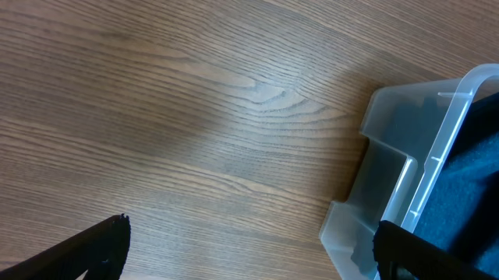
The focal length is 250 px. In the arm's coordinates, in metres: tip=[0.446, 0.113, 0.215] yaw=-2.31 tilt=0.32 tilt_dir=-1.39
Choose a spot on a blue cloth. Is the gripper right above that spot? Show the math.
Blue cloth: at (458, 225)
Spot straight below the gripper: (214, 132)
Gap right in the image ≈ 0.225 m
Gap up in the image ≈ -0.074 m
Image right, in the arm's axes = (cos(yaw), sin(yaw)) = (cos(-2.31), sin(-2.31)) = (-0.674, -0.739)
Image up, in the arm's axes = (-sin(yaw), cos(yaw)) = (0.739, -0.674)
Move = gap right * image right + gap up * image up = 0.225 * (-0.674, -0.739) + (-0.074) * (0.739, -0.674) = (-0.206, -0.116) m
Target = tip + move = (0.446, 0.113) + (-0.206, -0.116) = (0.240, -0.003) m
Distance to move = sqrt((-0.206)^2 + (-0.116)^2) = 0.236 m
Lined up (within 0.02 m)? 0.236 >= 0.02, so no
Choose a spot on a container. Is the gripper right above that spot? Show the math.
Container: at (416, 112)
Spot straight below the gripper: (214, 132)
Gap right in the image ≈ 0.200 m
Gap up in the image ≈ 0.031 m
Image right, in the arm's axes = (cos(yaw), sin(yaw)) = (cos(-2.31), sin(-2.31)) = (-0.674, -0.739)
Image up, in the arm's axes = (-sin(yaw), cos(yaw)) = (0.739, -0.674)
Move = gap right * image right + gap up * image up = 0.200 * (-0.674, -0.739) + 0.031 * (0.739, -0.674) = (-0.112, -0.169) m
Target = tip + move = (0.446, 0.113) + (-0.112, -0.169) = (0.334, -0.056) m
Distance to move = sqrt((-0.112)^2 + (-0.169)^2) = 0.203 m
Lined up (within 0.02 m)? 0.203 >= 0.02, so no
